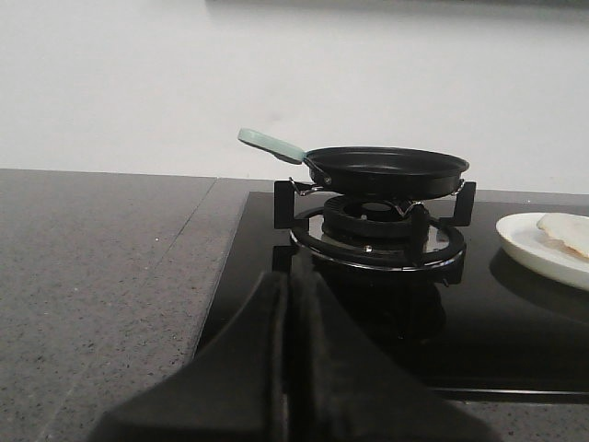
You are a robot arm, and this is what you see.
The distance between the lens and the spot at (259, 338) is 3 in.
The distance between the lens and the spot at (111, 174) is 29 in.
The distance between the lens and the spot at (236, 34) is 27 in.
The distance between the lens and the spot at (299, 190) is 18 in.
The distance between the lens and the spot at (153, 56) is 27 in.
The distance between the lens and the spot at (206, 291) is 14 in.
